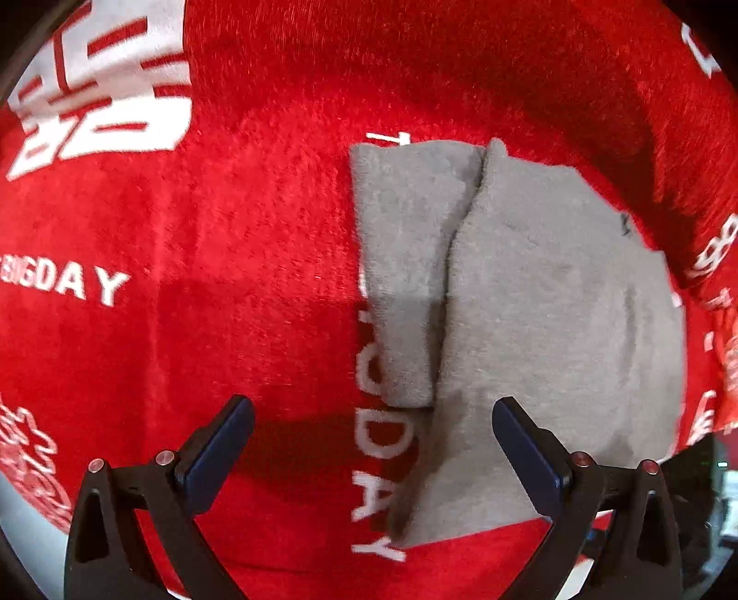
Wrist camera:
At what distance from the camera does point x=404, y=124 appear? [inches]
7.8 inches
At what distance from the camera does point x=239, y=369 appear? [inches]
5.9 inches
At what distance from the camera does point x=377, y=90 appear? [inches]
7.2 inches
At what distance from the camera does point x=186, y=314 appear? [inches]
6.1 inches
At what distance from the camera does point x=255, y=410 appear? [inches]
5.8 inches
